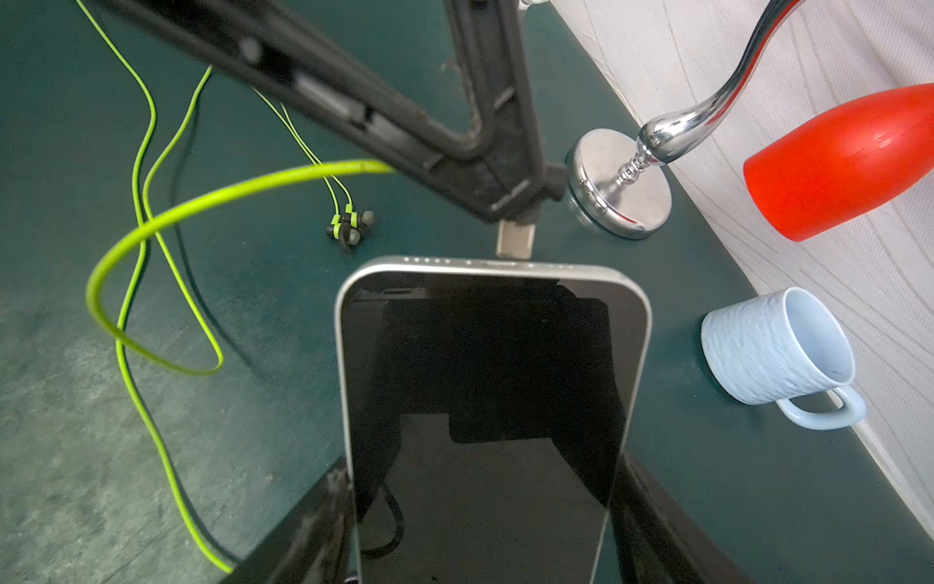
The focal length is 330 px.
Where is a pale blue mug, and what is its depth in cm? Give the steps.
Position in the image: (776, 345)
Endpoints: (762, 295), (798, 425)
Apparent size = √((798 − 762)² + (425 − 295)²) = 135 px
True size ≈ 13.7 cm
Distance from the camera = focal length × true size / apparent size = 330 × 13.7 / 135 = 33.5 cm
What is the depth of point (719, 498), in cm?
31.5
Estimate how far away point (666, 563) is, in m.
0.065
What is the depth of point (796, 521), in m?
0.338
